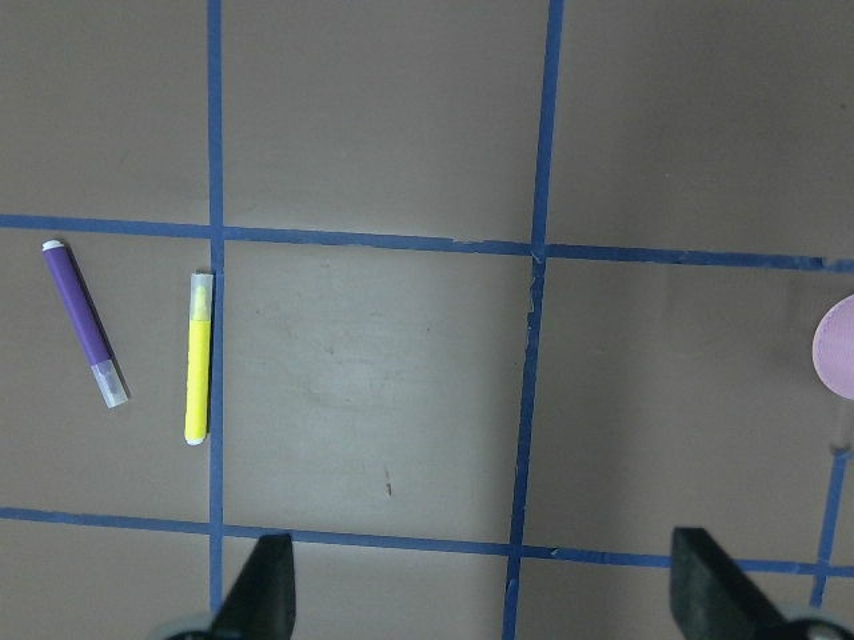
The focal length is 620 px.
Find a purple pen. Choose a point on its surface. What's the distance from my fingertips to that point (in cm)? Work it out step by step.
Where the fingertips would meet: at (478, 544), depth ≈ 16.0 cm
Purple pen: at (55, 252), depth ≈ 46.2 cm
Ahead = object depth - fingertip depth = 46.2 - 16.0 = 30.2 cm
Right of the fingertips ≈ -29.3 cm
Down from the fingertips ≈ -11.0 cm
Total distance = sqrt(ahead^2 + right^2 + down^2) = sqrt(30.2^2 + (-29.3)^2 + (-11.0)^2) = 43.5 cm
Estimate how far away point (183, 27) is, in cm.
44.2
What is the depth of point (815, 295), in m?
0.45
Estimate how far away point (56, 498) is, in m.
0.51
